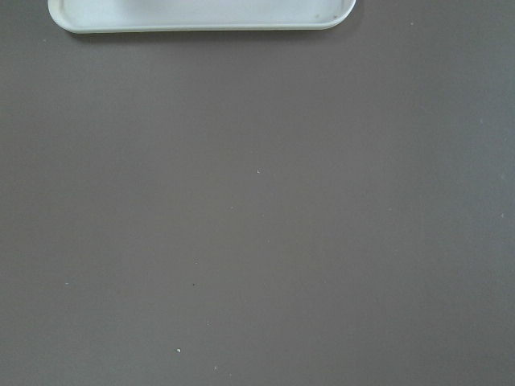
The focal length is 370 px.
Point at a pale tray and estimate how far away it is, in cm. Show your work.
Pixel: (202, 14)
Edges: (51, 16), (347, 16)
Apparent span = 347 - 51 = 296 px
True span: about 29.6 cm
Distance = focal length * true span / apparent span = 370 * 29.6 / 296 = 37.0 cm
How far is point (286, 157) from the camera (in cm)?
35.5
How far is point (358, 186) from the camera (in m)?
0.347
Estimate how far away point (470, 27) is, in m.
0.352
